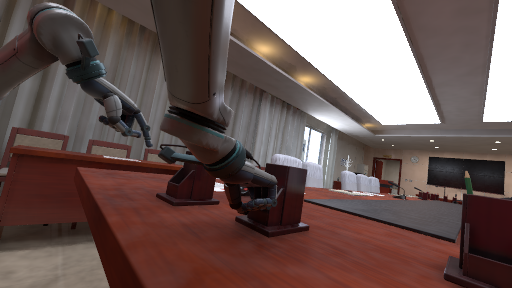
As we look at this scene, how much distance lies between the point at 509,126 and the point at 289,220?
7913 mm

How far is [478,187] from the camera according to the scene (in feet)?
23.794

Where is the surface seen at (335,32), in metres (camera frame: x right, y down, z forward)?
(1.085, -1.521, 2.841)

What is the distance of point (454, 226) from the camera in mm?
816

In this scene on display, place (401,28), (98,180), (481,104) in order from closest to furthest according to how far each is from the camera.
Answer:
(98,180), (401,28), (481,104)

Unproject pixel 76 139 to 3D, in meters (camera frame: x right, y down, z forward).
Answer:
(-2.295, -0.058, 2.662)

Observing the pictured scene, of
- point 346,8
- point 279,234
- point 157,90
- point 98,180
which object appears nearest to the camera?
point 279,234

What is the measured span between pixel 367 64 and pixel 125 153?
3893 mm

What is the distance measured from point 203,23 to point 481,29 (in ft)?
12.234

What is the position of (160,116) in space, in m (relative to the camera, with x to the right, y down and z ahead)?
(-1.550, -0.446, 3.379)

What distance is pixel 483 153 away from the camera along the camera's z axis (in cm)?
736.7

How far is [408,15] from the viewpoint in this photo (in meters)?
2.397

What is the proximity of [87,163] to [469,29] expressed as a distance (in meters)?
4.254

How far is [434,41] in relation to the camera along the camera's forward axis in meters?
2.737

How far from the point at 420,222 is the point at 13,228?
2974 mm

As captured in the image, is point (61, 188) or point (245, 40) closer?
point (61, 188)

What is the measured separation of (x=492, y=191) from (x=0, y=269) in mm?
11156

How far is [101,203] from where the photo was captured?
0.410 m

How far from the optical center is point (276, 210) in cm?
40.6

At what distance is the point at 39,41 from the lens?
34.7 cm

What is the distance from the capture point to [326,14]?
8.373ft

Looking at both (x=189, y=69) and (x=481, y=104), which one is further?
(x=481, y=104)

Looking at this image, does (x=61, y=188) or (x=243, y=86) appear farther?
(x=243, y=86)
